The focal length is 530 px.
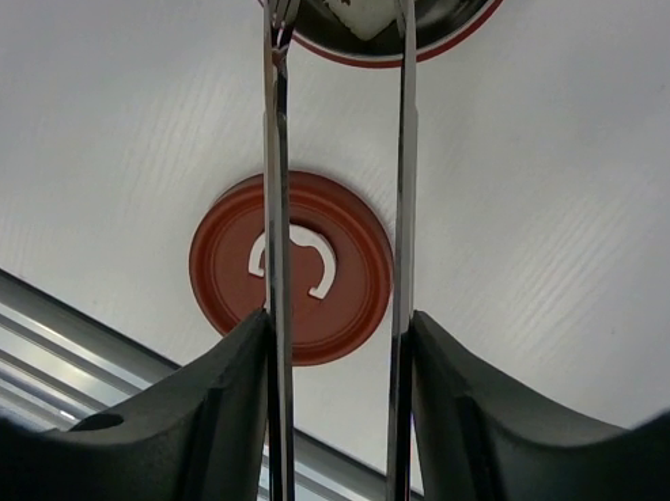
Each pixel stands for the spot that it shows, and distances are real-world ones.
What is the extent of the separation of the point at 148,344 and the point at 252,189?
14.0 cm

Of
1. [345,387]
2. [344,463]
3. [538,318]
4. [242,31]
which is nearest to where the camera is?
[242,31]

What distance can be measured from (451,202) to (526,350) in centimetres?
10.2

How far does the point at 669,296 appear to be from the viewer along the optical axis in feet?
0.930

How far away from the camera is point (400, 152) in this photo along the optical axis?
269mm

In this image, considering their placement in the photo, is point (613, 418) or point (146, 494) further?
point (613, 418)

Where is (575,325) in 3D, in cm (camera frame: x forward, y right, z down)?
(29.8, 13.6, 4.2)

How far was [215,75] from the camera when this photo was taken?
0.272 meters

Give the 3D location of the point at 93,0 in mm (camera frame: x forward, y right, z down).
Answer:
(266, -121, -125)

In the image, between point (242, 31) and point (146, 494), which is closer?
point (146, 494)

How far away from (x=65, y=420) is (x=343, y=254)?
0.257m

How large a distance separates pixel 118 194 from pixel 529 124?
22.7cm

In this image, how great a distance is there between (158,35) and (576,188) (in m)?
0.225

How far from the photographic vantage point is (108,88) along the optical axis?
11.13 inches

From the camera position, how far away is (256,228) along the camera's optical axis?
0.288 meters

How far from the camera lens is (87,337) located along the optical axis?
355 mm

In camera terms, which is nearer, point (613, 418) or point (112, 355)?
point (613, 418)

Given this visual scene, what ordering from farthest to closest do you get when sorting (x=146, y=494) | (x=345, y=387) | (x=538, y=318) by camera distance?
1. (x=345, y=387)
2. (x=538, y=318)
3. (x=146, y=494)

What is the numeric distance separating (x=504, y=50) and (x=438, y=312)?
0.145 meters

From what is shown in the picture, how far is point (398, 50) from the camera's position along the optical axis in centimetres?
22.4

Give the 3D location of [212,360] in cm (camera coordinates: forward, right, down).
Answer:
(10.5, -2.4, 2.2)

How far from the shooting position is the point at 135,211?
31.0 centimetres

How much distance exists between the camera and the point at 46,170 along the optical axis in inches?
12.12
